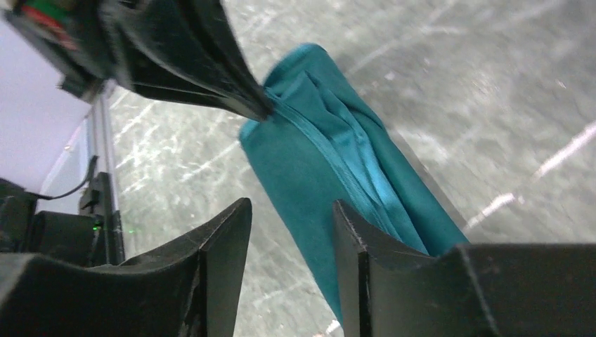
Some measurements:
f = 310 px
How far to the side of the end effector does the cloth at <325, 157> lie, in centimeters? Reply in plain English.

Compared with the fingertips, the cloth at <325, 157> sits off to the side by 1.9 cm right.

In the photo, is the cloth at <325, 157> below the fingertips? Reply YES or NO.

NO.

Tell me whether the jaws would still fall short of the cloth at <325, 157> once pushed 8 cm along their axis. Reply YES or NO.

NO

